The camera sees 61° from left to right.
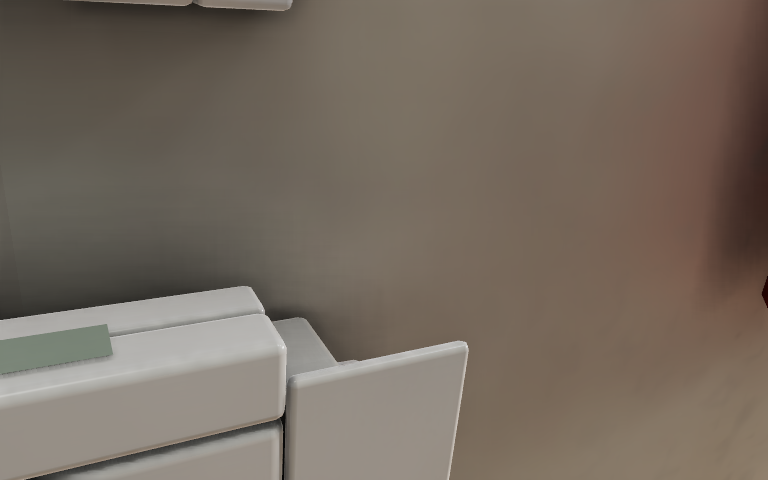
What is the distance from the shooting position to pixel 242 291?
228 millimetres

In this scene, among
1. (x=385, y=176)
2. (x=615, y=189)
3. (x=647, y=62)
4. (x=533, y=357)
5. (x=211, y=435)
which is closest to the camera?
(x=211, y=435)

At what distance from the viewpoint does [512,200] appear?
31.7 cm

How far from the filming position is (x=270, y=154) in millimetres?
252

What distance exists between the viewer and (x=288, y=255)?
0.273 meters

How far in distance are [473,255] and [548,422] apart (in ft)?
0.477

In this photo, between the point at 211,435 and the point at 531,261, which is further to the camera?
the point at 531,261

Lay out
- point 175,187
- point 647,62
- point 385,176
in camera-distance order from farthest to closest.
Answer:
point 647,62
point 385,176
point 175,187

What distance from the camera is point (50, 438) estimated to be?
0.577 feet

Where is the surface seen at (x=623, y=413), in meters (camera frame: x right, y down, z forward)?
(0.161, 0.117, 0.435)

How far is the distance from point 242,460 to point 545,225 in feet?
0.644

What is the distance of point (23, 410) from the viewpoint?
0.556 feet

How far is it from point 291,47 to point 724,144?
0.268 m

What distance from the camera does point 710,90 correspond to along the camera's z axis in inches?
13.81

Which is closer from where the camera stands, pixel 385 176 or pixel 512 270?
pixel 385 176

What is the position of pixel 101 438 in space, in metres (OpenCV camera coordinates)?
(-0.080, 0.056, 0.183)

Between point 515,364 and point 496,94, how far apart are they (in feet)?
0.517

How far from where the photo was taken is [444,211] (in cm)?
30.1

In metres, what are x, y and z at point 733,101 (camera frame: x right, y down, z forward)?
(0.196, -0.078, 0.363)

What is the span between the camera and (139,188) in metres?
0.234

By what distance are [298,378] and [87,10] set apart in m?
0.135

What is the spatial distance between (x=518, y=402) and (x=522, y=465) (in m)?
0.054

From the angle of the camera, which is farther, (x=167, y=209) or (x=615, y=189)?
(x=615, y=189)
